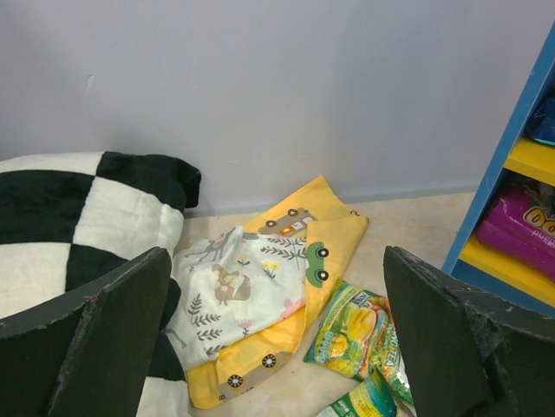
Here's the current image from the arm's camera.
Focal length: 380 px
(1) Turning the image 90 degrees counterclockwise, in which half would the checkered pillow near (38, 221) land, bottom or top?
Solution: Bottom
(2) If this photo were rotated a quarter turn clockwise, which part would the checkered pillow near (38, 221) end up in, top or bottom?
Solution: Top
